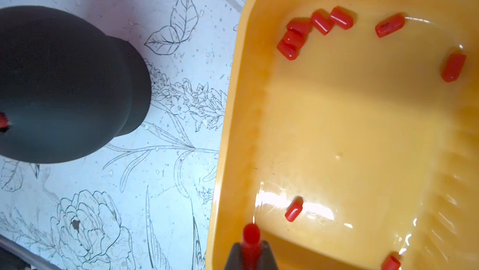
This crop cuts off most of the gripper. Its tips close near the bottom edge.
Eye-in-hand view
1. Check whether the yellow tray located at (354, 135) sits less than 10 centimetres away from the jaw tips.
no
